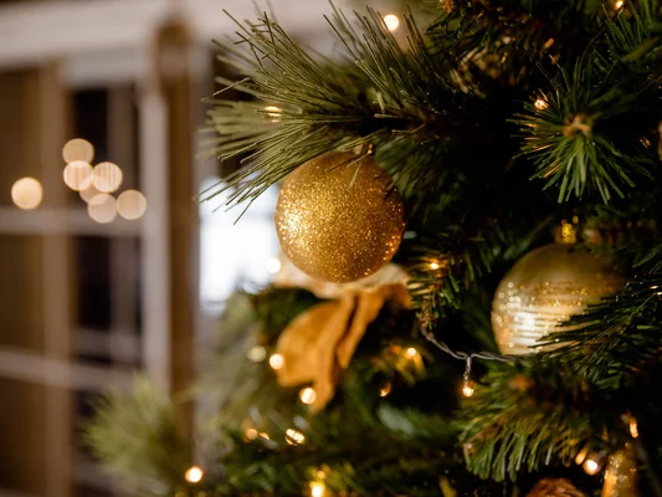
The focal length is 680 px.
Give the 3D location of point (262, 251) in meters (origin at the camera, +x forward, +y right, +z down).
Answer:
(1.30, -0.13, 0.01)

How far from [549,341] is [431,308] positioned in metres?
0.07

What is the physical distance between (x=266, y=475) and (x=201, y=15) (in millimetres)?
1013

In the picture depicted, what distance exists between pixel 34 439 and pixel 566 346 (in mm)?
1774

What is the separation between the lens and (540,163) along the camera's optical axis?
0.32 meters

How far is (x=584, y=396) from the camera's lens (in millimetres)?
244

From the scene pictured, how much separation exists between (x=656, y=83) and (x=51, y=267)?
164 centimetres

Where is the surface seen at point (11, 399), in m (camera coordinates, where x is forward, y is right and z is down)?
(1.81, -0.85, 0.40)

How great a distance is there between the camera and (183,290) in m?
1.34

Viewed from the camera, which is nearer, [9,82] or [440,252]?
[440,252]

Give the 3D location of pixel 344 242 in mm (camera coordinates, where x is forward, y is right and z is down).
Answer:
(367, 7, -3)

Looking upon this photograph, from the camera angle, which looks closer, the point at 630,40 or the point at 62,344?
the point at 630,40

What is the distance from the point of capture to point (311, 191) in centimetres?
37

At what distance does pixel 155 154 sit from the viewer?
1.32m

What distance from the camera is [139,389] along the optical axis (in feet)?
2.31

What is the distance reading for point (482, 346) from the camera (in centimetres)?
47

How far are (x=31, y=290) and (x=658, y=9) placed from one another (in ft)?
5.81

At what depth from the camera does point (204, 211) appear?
1.35 metres

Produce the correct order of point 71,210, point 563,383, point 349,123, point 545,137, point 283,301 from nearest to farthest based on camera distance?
point 563,383, point 545,137, point 349,123, point 283,301, point 71,210

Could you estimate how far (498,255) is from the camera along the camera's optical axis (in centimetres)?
43

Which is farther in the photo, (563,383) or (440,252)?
(440,252)

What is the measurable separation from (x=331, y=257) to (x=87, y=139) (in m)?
1.44

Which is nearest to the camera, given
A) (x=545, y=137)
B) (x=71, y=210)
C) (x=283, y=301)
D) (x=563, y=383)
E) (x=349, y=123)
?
(x=563, y=383)
